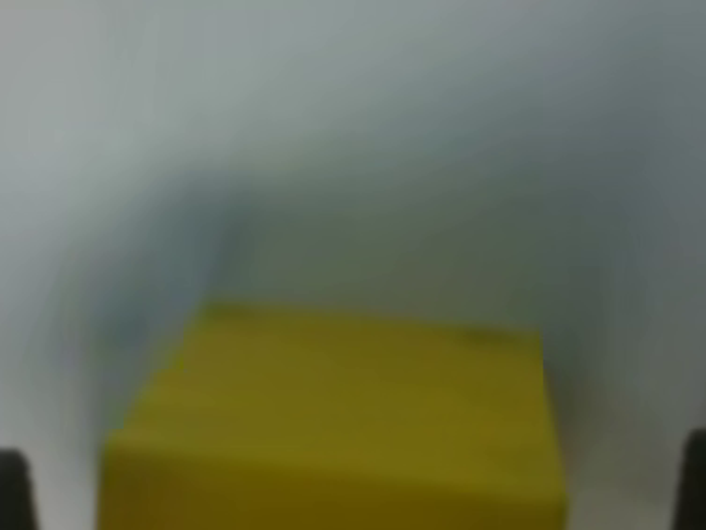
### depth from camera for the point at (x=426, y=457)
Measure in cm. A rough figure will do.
approx. 10 cm

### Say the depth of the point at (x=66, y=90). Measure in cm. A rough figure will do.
approx. 12 cm

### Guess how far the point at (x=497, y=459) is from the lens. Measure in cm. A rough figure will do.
approx. 10 cm

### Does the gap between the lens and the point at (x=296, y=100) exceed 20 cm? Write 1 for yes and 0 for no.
0

